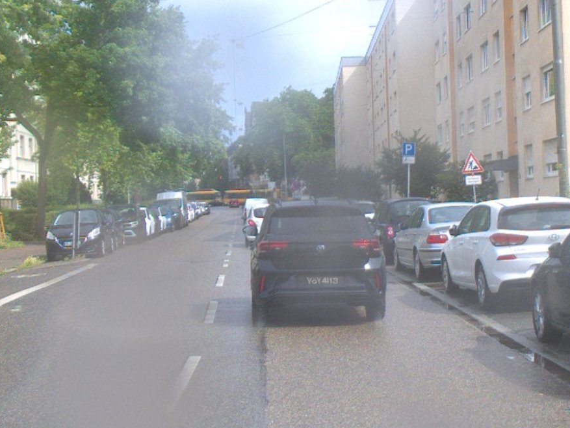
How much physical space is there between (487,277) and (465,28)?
47.7 m

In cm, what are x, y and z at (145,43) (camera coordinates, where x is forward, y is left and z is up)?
(4479, 589, 692)

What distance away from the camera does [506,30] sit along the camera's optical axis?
48.4m

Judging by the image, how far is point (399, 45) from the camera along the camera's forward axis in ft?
246

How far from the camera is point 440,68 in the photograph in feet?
233

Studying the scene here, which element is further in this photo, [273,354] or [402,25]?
[402,25]

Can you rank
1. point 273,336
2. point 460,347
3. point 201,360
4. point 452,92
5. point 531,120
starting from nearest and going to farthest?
point 201,360 < point 460,347 < point 273,336 < point 531,120 < point 452,92

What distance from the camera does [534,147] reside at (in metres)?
42.9

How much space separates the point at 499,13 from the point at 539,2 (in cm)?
774

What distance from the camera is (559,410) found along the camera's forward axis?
25.4 feet

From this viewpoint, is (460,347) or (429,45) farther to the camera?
(429,45)

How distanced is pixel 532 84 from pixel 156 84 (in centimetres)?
1552

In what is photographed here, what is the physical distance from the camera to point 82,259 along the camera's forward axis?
2941 centimetres

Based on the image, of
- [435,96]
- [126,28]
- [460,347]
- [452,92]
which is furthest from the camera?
[435,96]

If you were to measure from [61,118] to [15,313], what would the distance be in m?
31.2

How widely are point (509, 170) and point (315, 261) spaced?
121 ft

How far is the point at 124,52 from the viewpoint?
42.5m

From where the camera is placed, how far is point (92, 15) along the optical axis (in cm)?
4530

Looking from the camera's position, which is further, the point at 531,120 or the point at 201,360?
the point at 531,120

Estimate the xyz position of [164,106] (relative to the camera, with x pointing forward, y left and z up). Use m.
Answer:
(44.80, 5.09, 4.35)

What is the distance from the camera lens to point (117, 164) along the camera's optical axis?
73.3 metres

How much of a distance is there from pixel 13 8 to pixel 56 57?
2845 cm

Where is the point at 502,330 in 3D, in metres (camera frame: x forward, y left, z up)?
(12.41, -2.59, -1.32)
